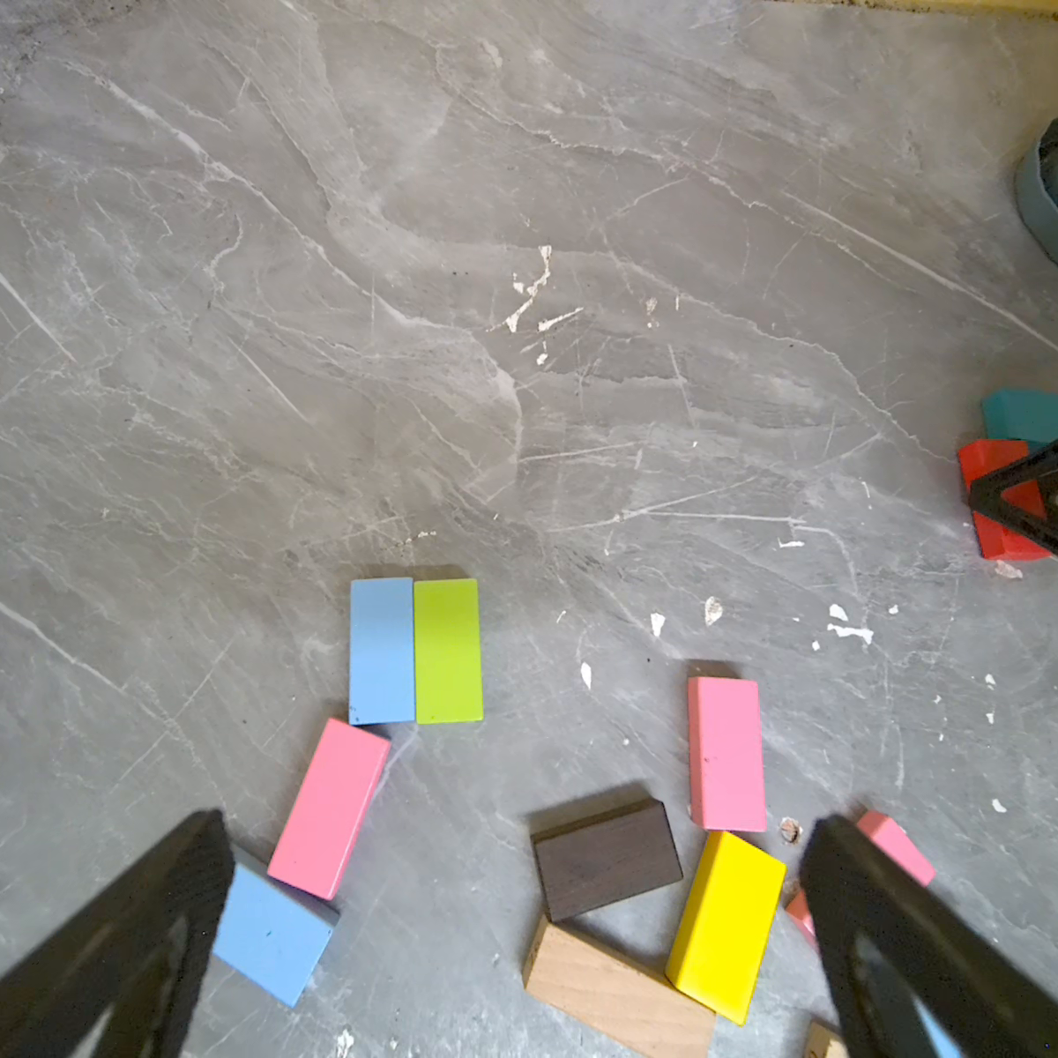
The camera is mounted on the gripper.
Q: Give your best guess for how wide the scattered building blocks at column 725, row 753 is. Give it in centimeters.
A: About 3.3 centimeters
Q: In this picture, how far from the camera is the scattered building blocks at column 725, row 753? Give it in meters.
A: About 0.267 meters
